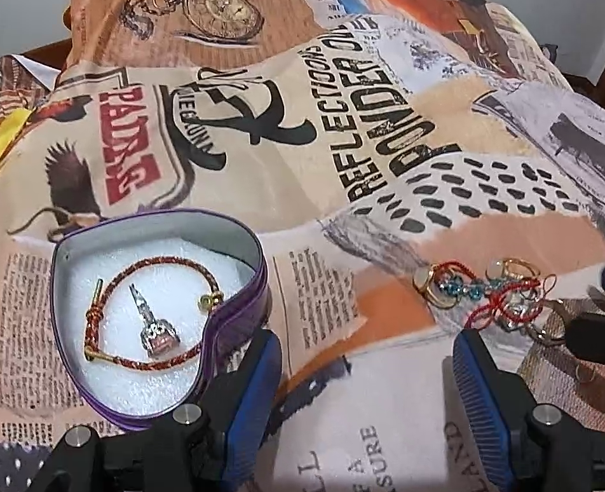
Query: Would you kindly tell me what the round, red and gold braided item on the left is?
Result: It looks like a bracelet.
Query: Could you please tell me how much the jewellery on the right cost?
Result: Sorry, the photo can't show its price.
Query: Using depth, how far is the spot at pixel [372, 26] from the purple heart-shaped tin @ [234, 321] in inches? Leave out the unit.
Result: 15.3
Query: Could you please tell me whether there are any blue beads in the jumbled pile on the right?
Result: Yes, there are blue beads in the pile on the right.
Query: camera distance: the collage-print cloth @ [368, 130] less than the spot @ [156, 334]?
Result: No
